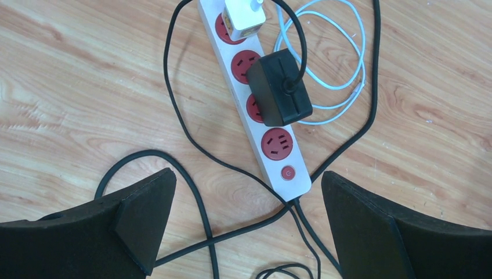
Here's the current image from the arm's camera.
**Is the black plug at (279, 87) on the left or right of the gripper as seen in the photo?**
Right

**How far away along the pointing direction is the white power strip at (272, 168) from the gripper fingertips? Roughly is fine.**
Approximately 8 cm

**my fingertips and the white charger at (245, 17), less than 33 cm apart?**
Yes

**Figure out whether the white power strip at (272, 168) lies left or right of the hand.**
Right

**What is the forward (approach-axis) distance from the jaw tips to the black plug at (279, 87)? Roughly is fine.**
Approximately 9 cm

